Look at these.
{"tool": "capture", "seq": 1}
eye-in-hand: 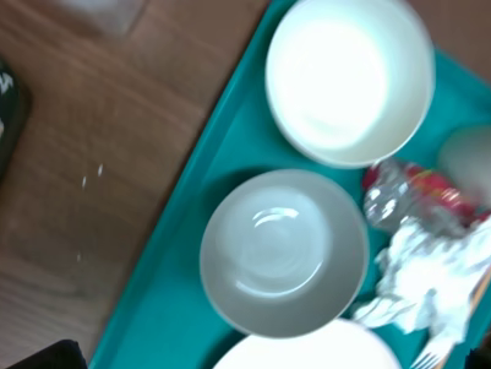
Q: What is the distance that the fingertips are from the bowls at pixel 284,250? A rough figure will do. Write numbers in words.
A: twenty-three centimetres
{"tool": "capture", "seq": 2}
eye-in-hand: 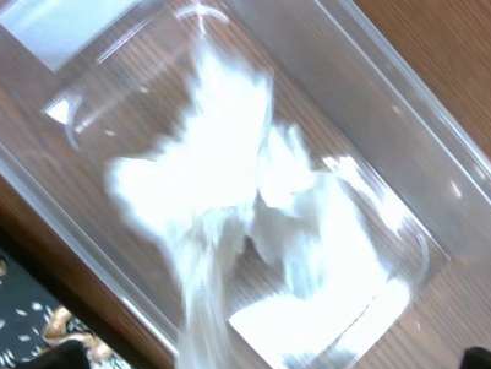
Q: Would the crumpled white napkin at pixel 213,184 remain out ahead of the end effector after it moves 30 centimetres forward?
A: no
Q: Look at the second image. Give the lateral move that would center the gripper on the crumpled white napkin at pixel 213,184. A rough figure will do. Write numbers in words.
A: five centimetres left
